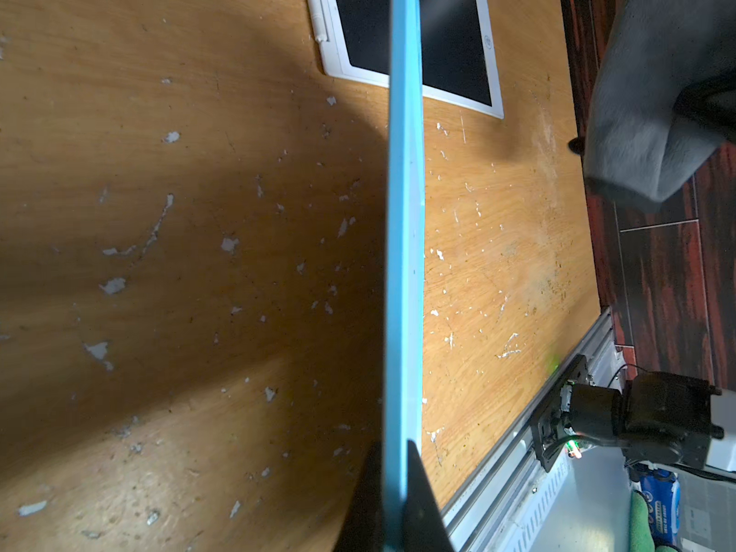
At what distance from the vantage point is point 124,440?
5.34 inches

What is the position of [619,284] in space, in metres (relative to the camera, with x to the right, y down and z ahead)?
(0.511, 0.017, 0.599)

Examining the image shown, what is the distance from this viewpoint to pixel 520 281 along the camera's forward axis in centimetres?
37.9

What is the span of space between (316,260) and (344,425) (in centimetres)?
10.3

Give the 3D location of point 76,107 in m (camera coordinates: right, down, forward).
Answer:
(-0.119, -0.064, 0.133)

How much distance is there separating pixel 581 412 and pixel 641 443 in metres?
0.067

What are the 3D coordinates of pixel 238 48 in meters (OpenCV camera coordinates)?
(-0.071, -0.117, 0.175)

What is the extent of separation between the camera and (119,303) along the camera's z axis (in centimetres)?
13.8

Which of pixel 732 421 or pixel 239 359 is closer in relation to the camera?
pixel 239 359

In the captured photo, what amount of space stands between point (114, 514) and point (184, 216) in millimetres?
122

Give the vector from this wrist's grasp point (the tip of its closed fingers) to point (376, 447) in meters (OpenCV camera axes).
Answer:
(-0.003, -0.005, -0.005)

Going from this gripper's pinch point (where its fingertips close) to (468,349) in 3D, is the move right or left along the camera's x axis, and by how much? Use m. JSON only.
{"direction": "right", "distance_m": 0.094}

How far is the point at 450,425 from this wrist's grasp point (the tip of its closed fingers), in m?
0.206

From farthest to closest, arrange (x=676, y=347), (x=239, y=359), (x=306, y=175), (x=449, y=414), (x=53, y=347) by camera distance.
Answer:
(x=676, y=347)
(x=449, y=414)
(x=306, y=175)
(x=239, y=359)
(x=53, y=347)

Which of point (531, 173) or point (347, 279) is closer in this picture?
point (347, 279)

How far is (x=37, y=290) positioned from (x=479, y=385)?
0.317 metres

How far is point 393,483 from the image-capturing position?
2.75 inches

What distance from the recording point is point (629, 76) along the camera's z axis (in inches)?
9.16

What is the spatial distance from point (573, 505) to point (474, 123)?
0.515 metres

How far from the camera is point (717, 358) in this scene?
0.521 m

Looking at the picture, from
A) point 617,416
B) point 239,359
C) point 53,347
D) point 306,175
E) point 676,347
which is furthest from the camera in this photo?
point 676,347

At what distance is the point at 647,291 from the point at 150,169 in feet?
2.530

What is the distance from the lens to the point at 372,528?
0.208ft

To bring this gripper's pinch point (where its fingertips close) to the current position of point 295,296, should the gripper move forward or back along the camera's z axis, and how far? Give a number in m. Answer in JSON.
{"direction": "forward", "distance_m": 0.093}

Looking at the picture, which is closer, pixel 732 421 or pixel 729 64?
pixel 729 64

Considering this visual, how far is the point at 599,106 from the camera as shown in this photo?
0.250 m

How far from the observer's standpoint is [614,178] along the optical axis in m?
0.260
